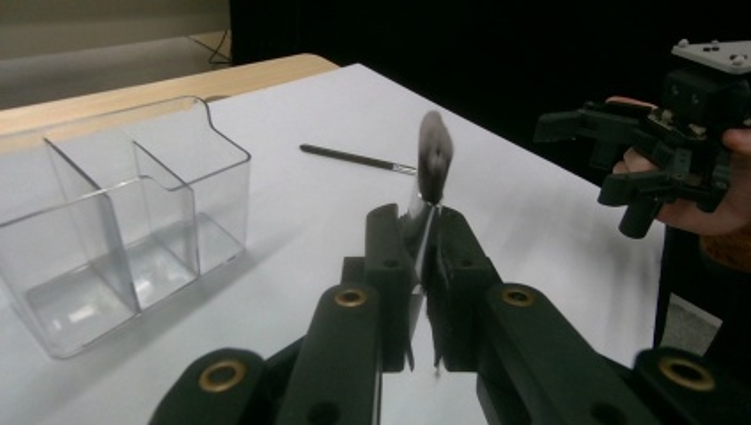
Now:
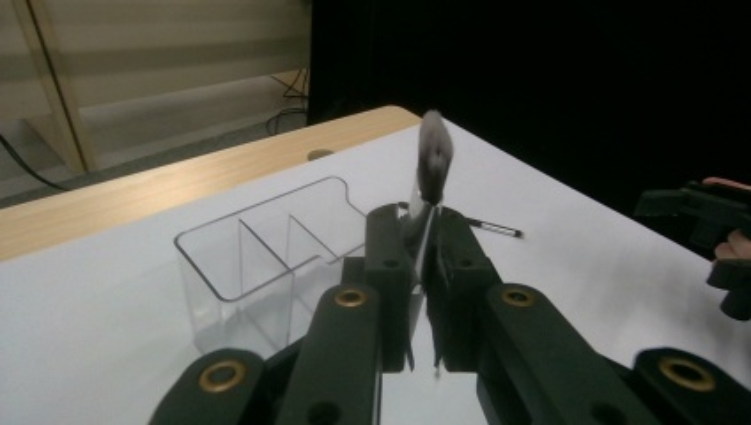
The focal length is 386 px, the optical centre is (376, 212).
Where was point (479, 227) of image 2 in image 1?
[389, 169]
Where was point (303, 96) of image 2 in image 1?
[230, 60]
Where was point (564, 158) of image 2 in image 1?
[492, 115]
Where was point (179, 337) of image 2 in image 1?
out of view
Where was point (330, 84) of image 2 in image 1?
[254, 44]
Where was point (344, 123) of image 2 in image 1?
[249, 69]
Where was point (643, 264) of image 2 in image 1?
[553, 201]
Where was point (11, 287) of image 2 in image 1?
out of view
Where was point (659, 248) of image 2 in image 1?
[570, 186]
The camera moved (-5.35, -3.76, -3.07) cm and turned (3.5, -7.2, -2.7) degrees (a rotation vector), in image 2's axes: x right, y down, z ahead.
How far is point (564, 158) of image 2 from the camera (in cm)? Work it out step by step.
Same point in image 1: (492, 115)
Lens distortion: small
Corrected for the turn = (492, 115) rotated by (-3.5, 7.2, 2.7) degrees = (549, 143)
Shift in x = 549 - 564 = -15 px
Pixels from centre = 549 - 376 = 173 px
Depth = (focal length * move right - pixels from centre * move ahead) / shift = (386 * (-5.35) - 173 * (-3.07)) / (-15) = (-2065.1 - (-531.11)) / (-15) = -1533.99 / (-15) = 102.3 cm
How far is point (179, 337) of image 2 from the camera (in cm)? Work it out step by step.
Same point in image 1: out of view, so can't triangulate
Estimated depth: about 27.8 cm
